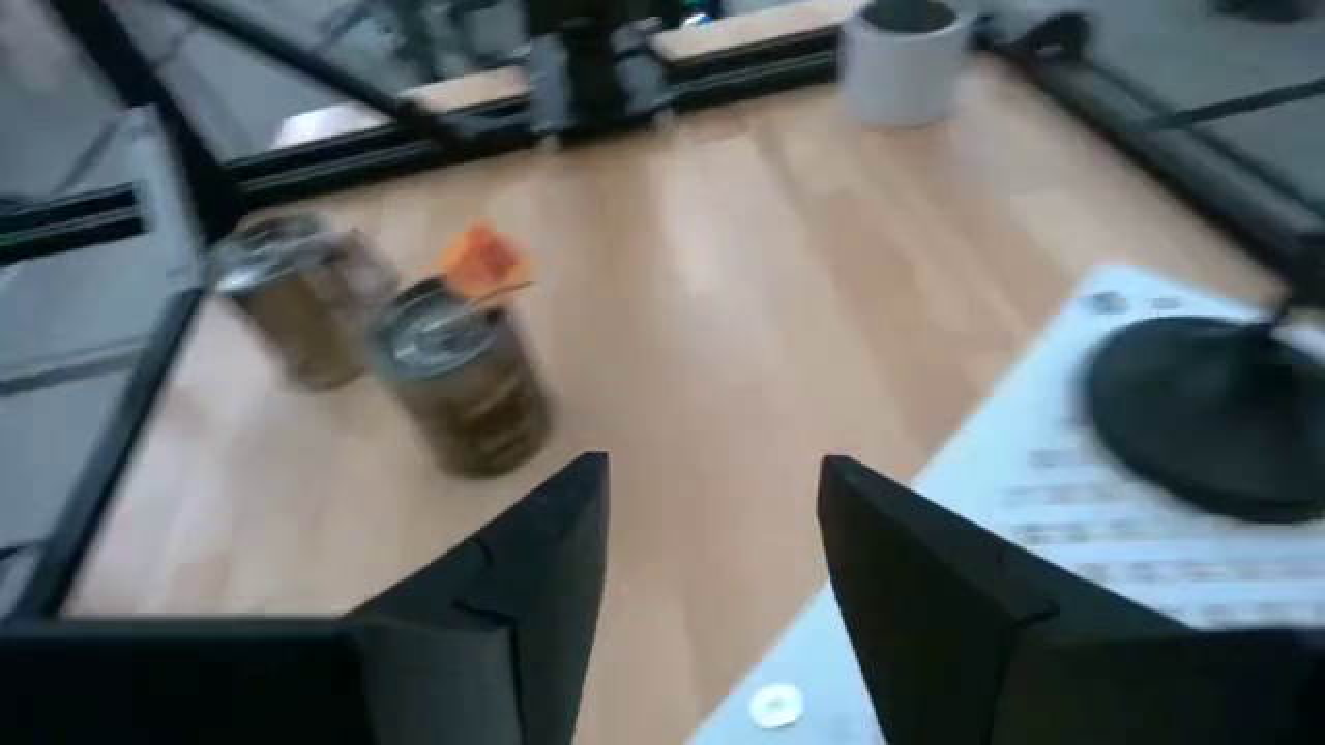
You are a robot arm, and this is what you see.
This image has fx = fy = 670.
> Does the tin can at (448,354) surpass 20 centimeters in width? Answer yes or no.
no
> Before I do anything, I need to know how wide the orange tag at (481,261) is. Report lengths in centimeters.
~3.9 centimeters
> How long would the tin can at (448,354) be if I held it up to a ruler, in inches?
~4.4 inches
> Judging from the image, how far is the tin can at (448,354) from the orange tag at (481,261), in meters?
~0.056 meters
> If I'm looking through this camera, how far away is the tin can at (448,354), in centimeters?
~32.3 centimeters
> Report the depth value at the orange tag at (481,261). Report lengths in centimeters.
~34.9 centimeters
